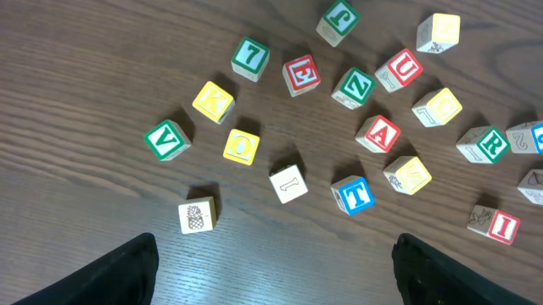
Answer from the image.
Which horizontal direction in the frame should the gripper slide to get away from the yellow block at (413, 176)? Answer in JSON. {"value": "left"}
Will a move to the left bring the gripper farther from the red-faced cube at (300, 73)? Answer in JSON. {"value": true}
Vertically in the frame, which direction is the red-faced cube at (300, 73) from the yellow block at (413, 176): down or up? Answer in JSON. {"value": "up"}
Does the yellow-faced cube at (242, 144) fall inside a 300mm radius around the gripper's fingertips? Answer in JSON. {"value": true}
